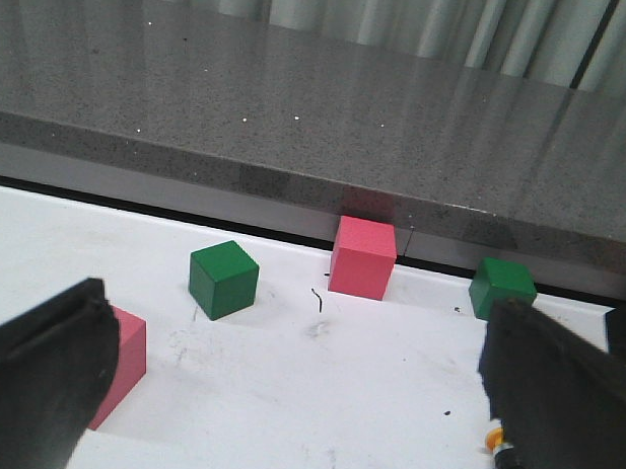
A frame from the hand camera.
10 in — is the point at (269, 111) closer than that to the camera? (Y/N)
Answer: N.
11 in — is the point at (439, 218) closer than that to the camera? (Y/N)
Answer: N.
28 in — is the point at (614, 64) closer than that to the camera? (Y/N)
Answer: N.
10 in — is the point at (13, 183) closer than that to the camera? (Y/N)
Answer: N.
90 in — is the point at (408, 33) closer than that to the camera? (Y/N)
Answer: Y.
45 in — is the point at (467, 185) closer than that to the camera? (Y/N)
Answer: Y.
